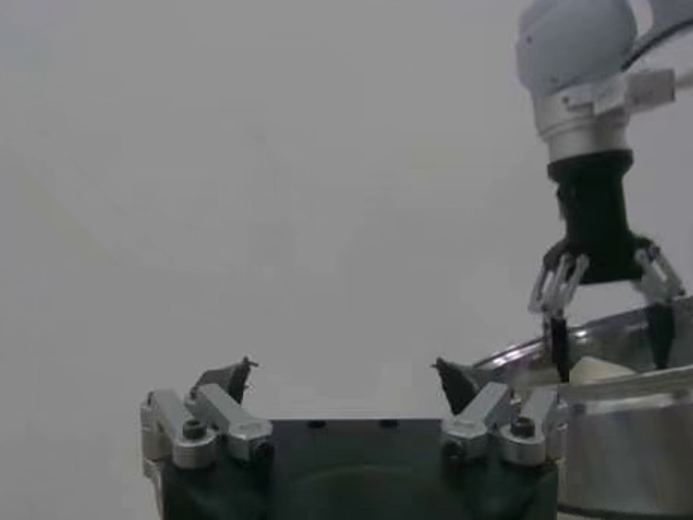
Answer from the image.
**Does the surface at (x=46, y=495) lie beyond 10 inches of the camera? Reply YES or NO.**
YES

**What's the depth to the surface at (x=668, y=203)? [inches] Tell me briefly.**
The surface at (x=668, y=203) sits 30.5 inches from the camera.

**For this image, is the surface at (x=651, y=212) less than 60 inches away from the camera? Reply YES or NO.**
YES

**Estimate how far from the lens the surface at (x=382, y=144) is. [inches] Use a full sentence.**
The camera sees the surface at (x=382, y=144) at a depth of 28.1 inches.

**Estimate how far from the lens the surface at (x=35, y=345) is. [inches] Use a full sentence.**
In camera coordinates, the surface at (x=35, y=345) has a depth of 24.3 inches.

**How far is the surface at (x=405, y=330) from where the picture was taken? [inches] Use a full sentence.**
By my estimate, the surface at (x=405, y=330) is 27.5 inches from the camera.

